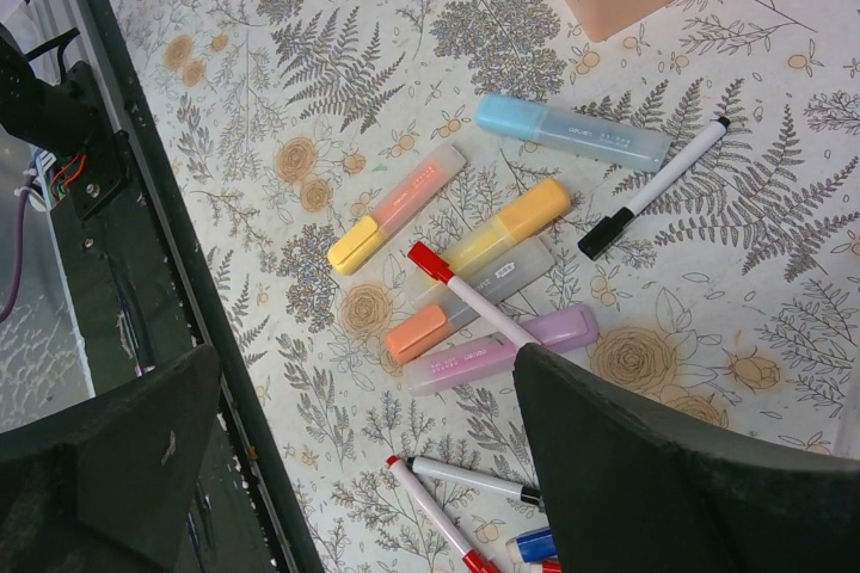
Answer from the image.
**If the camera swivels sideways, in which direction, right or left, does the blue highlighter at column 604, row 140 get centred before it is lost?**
right

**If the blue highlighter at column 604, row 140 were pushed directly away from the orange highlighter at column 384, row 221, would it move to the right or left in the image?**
right

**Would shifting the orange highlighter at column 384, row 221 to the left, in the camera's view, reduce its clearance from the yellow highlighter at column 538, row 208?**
no

